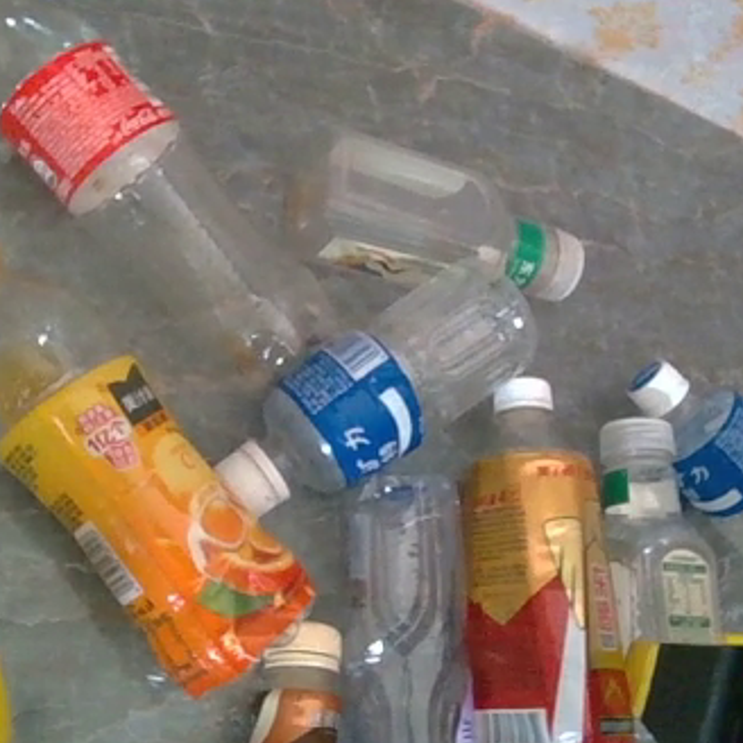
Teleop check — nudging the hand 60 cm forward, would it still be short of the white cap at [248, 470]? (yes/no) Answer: No.
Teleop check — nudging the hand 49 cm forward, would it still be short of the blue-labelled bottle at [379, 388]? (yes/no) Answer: No.
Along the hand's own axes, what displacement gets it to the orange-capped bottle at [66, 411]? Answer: Left by 13.5 cm, down by 9.3 cm and forward by 20.7 cm.
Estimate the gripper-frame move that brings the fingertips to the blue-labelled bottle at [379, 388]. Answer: Left by 2.6 cm, down by 11.7 cm and forward by 26.9 cm.
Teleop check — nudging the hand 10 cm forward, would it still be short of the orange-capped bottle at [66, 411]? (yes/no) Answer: Yes.
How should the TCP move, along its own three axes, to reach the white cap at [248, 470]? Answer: Left by 8.1 cm, down by 14.6 cm and forward by 24.8 cm.
